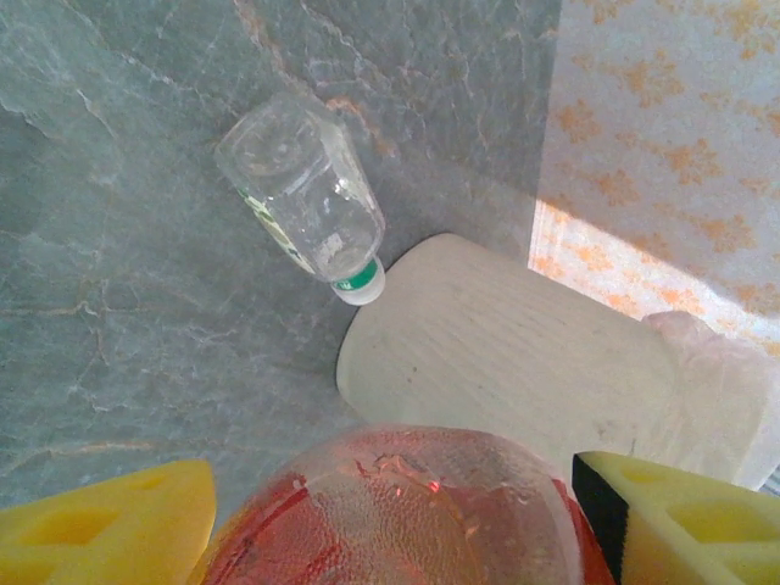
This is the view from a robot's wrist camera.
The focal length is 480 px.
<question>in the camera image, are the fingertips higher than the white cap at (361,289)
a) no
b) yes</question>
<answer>a)</answer>
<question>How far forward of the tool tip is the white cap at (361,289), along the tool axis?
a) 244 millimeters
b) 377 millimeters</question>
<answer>a)</answer>
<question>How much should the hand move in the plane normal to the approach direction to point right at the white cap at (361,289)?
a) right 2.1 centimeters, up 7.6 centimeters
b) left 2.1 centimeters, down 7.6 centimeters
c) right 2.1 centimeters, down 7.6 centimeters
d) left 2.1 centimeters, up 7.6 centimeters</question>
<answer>b)</answer>
